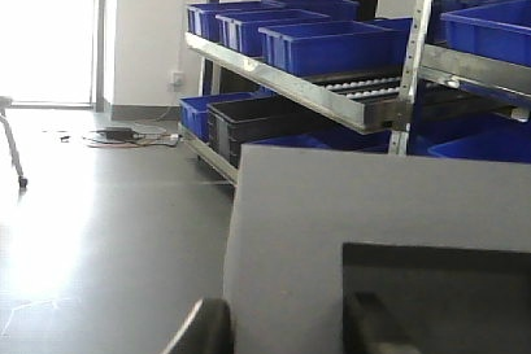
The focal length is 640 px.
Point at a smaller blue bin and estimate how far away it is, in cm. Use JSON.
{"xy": [340, 44], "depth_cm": 257.7}
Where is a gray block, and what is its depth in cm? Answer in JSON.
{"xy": [305, 202], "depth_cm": 12.7}
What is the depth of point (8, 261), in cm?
243.2
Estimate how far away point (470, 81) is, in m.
1.860
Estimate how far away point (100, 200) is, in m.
3.130
